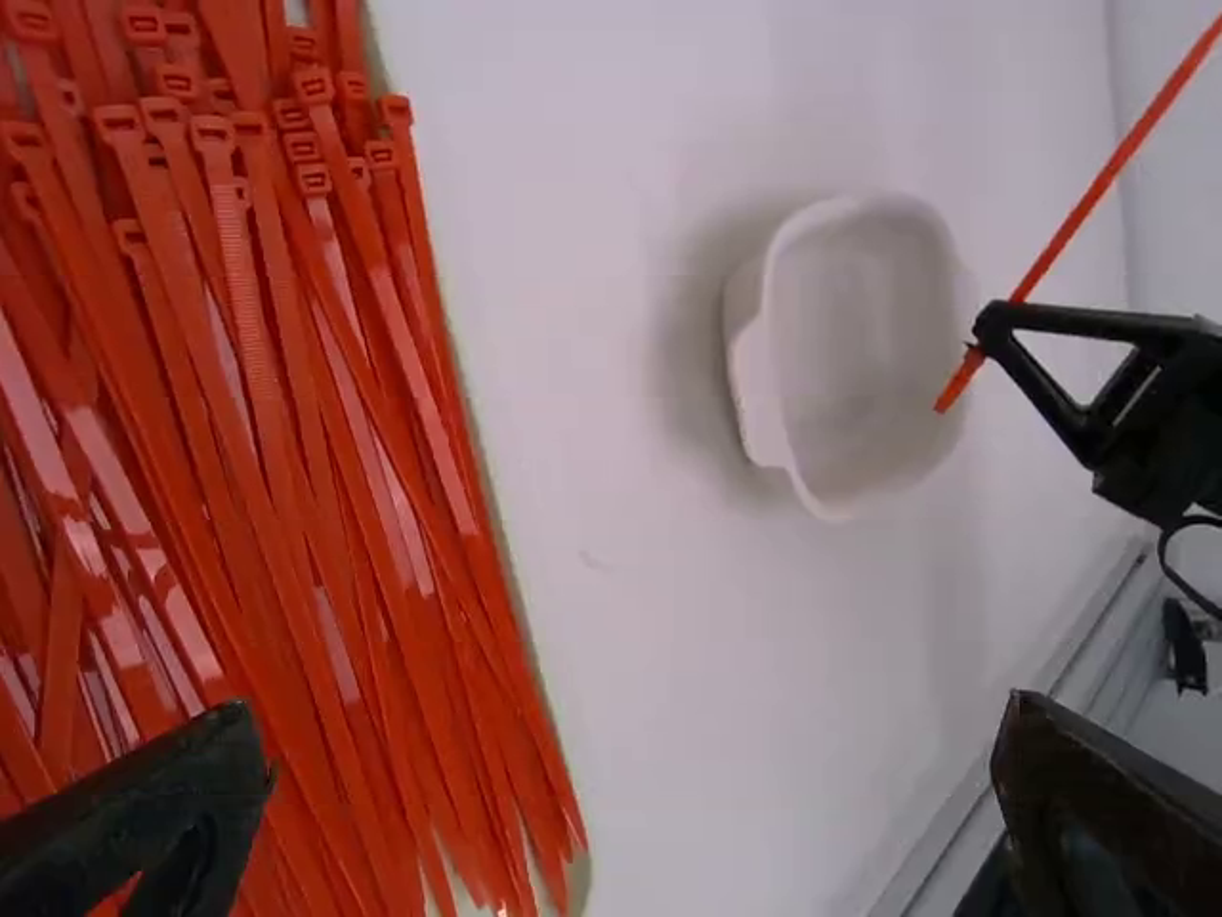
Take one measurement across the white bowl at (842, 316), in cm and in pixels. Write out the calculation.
Actual span ~ 15.1 cm
Edges: (846, 197), (846, 518)
Apparent span = 518 - 197 = 321 px
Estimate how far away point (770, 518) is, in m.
0.38
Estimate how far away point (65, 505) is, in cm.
17.0
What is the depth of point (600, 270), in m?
0.30
